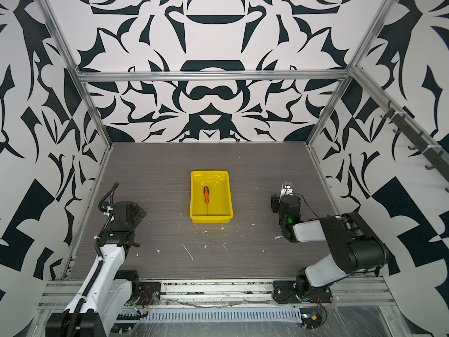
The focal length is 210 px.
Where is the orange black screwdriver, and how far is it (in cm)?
(206, 190), 100.1 cm
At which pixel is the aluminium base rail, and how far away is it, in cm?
(346, 292), 77.0 cm
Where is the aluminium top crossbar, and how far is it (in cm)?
(186, 76), 96.9 cm
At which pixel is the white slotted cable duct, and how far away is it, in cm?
(151, 315), 71.5 cm
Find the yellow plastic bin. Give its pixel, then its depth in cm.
(219, 211), 96.7 cm
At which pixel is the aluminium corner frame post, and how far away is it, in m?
(61, 38), 0.824 m
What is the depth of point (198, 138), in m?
1.27
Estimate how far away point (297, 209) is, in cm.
73.5
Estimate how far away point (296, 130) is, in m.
1.22
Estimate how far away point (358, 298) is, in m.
0.74
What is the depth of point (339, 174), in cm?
102.7
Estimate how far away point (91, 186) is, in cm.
110.7
